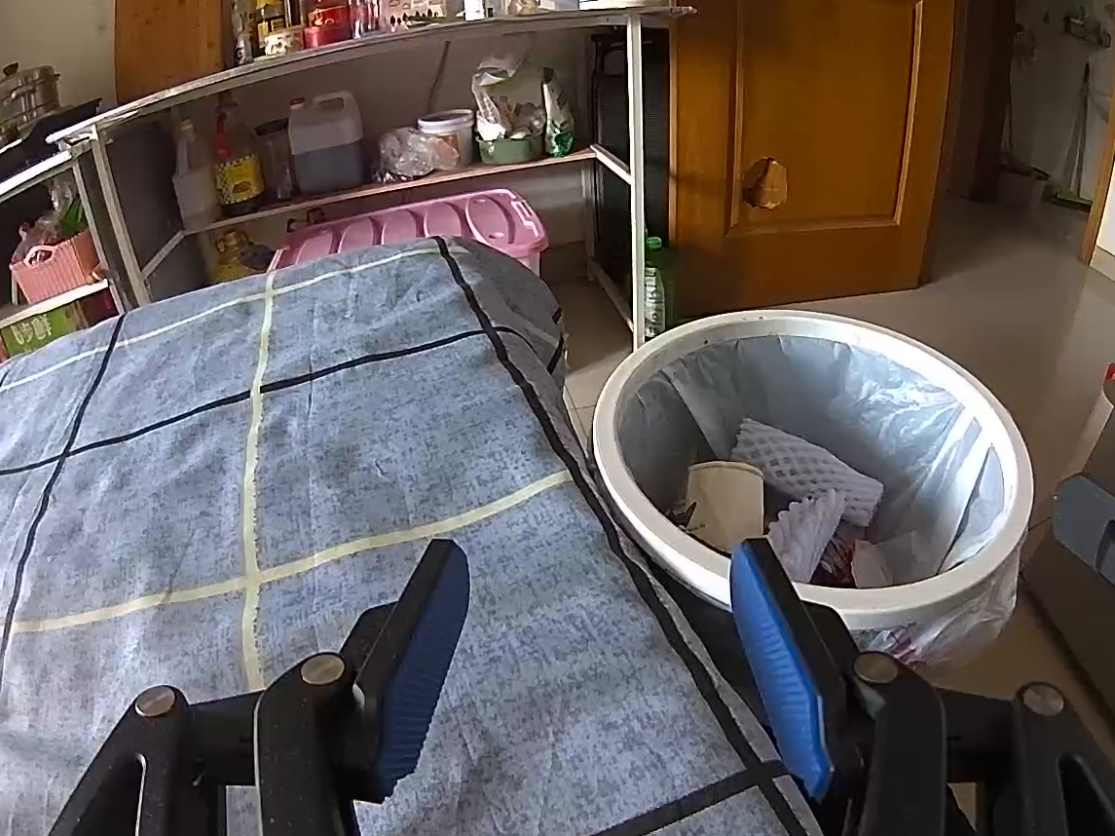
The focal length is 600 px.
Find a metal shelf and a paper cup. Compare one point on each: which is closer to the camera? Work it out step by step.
Metal shelf: pixel (635, 136), depth ≈ 101.9 cm
Paper cup: pixel (721, 497), depth ≈ 35.2 cm
Compare the depths: 35.2 < 101.9
Closer: paper cup
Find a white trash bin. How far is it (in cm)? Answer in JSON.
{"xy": [1016, 452], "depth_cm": 26.9}
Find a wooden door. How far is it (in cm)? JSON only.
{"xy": [804, 7], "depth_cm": 104.2}
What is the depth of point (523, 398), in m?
0.32
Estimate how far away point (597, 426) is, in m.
0.31
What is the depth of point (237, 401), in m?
0.33
